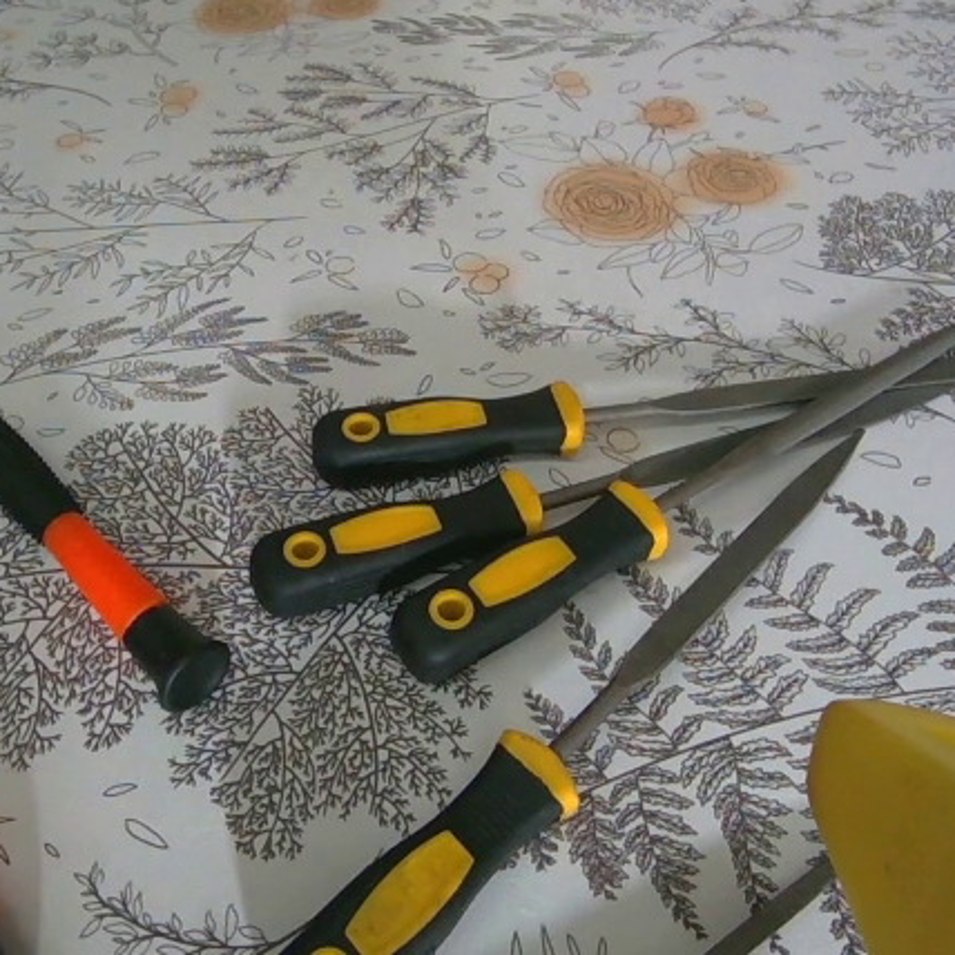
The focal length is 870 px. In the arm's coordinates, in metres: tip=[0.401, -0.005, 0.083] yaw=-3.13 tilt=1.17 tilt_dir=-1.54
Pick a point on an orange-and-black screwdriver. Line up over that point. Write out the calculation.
Orange-and-black screwdriver: pixel (188, 663)
Where the gripper would land: (391, 886)
Gap right in the picture: about -0.036 m
Gap up in the picture: about 0.037 m
Picture right, in the arm's axes = (cos(yaw), sin(yaw)) = (cos(-3.13), sin(-3.13)) = (-1.000, -0.012)
Picture up, in the arm's axes = (-sin(yaw), cos(yaw)) = (0.012, -1.000)
Move = gap right * picture right + gap up * picture up = -0.036 * (-1.000, -0.012) + 0.037 * (0.012, -1.000) = (0.036, -0.037) m
Target = tip + move = (0.401, -0.005) + (0.036, -0.037) = (0.437, -0.042) m
Distance to move = sqrt(0.036^2 + (-0.037)^2) = 0.052 m
Lined up already (within 0.02 m)? 0.052 >= 0.02, so no
